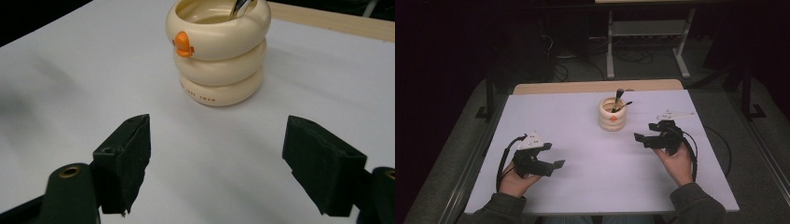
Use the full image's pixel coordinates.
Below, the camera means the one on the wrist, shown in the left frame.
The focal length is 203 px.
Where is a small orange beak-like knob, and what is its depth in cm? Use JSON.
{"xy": [182, 44], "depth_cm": 17.5}
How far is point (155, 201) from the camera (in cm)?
18.1
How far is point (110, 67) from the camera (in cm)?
32.0
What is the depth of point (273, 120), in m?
0.211
